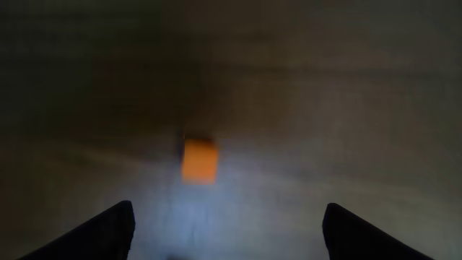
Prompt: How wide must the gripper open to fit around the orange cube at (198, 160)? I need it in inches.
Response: My estimate is 1.0 in.

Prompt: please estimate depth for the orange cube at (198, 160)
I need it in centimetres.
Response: Depth: 17.8 cm.

